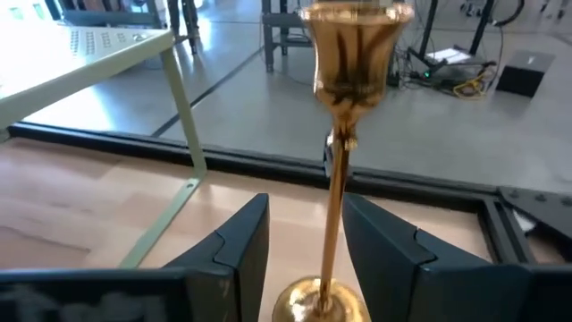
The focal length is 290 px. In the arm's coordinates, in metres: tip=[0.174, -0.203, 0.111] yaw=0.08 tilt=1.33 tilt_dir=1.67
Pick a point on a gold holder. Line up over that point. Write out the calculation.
Gold holder: pixel (344, 134)
Going straight down, the gripper lands: below the image
Error right in the image ≈ 0.013 m
Error up in the image ≈ 0.011 m
Image right, in the arm's axes = (cos(yaw), sin(yaw)) = (cos(0.08), sin(0.08)) = (0.997, 0.080)
Image up, in the arm's axes = (-sin(yaw), cos(yaw)) = (-0.080, 0.997)
Move = error right × image right + error up × image up = 0.013 × (0.997, 0.080) + 0.011 × (-0.080, 0.997) = (0.012, 0.012) m
Goal = tip + move = (0.174, -0.203) + (0.012, 0.012) = (0.186, -0.191) m
Length of the move = √(0.012² + 0.012²) = 0.017 m
Already lined up (within 0.02 m)? 0.017 < 0.02, so yes
